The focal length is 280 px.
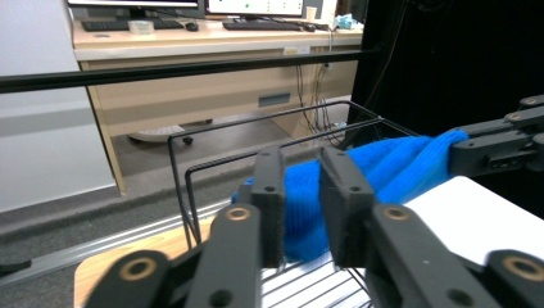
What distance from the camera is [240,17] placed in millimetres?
1676

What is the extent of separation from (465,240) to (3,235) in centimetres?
164.9

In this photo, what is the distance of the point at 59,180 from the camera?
1.221 metres

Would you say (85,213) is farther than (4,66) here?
Yes

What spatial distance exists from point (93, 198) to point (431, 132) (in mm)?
1781

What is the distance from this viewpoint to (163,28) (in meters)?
1.345

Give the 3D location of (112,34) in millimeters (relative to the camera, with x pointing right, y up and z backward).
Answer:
(-683, 513, -1179)

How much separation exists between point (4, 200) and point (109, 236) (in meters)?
0.442

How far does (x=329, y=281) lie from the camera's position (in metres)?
0.412

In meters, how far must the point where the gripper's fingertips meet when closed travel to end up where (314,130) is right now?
1.815

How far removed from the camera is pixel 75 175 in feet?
4.085

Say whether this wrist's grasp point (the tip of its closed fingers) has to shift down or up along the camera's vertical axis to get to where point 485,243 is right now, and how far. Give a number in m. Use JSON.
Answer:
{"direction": "down", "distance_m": 0.153}

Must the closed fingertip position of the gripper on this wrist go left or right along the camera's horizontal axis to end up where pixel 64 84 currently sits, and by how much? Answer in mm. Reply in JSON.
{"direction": "left", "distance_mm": 618}

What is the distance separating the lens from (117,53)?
1.082 m

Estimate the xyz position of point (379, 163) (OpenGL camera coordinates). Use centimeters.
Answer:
(6.9, -0.6, -18.0)

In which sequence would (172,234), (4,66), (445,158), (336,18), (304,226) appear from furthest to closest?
(336,18)
(4,66)
(172,234)
(445,158)
(304,226)

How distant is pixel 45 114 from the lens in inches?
42.32

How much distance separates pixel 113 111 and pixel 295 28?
1.072 metres

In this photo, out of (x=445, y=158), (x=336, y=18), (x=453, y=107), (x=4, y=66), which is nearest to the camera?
(x=445, y=158)

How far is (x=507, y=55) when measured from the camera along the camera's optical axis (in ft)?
3.811

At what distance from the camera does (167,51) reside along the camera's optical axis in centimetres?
117.5

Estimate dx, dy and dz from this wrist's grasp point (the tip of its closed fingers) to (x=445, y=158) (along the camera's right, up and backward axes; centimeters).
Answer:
(10.0, 0.5, -6.1)

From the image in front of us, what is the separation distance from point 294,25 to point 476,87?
3.326ft

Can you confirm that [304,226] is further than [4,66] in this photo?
No

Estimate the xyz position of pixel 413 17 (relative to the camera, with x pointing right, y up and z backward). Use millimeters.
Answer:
(694, 673, -1357)

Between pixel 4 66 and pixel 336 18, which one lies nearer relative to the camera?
pixel 4 66

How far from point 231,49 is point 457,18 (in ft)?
3.473
